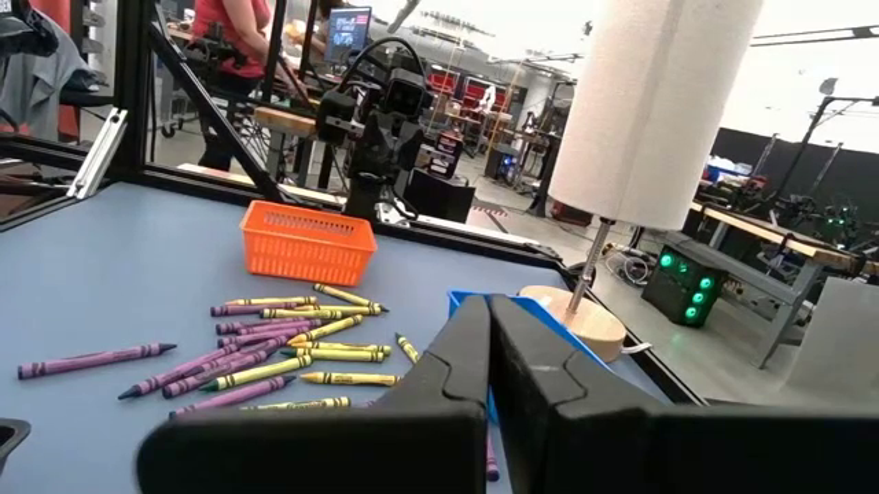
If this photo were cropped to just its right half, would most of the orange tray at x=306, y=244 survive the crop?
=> no
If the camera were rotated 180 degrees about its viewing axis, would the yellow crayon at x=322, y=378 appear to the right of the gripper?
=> yes
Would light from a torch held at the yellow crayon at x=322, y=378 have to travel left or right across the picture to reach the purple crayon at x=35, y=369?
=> left
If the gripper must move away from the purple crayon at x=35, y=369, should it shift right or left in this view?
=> right
